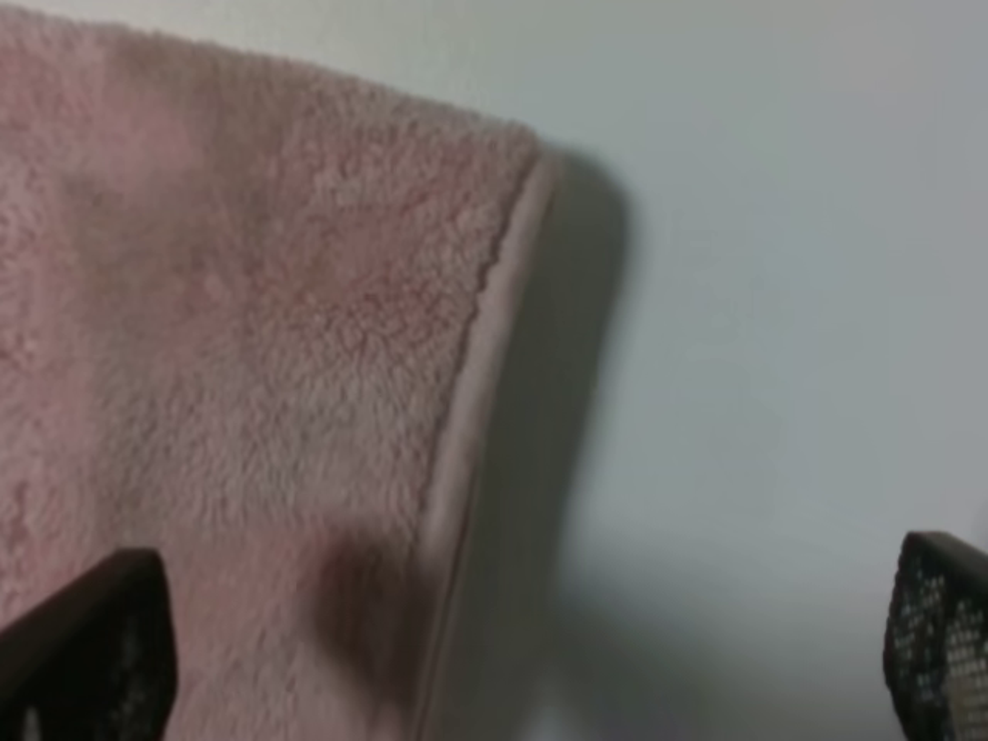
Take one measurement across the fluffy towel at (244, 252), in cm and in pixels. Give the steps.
True size: about 8.9 cm
Opposite edges: (174, 600), (283, 60)
Size in pixels = sqrt((283 - 174)^2 + (600 - 60)^2) = 551 px
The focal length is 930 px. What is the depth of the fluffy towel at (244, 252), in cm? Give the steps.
Distance from the camera = focal length * true size / size in pixels = 930 * 8.9 / 551 = 15.0 cm
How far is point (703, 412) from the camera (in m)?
0.162
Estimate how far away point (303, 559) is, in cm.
14.6
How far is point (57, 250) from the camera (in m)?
0.153
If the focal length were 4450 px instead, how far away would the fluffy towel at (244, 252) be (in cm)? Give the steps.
Distance from the camera = focal length * true size / size in pixels = 4450 * 8.9 / 551 = 71.9 cm
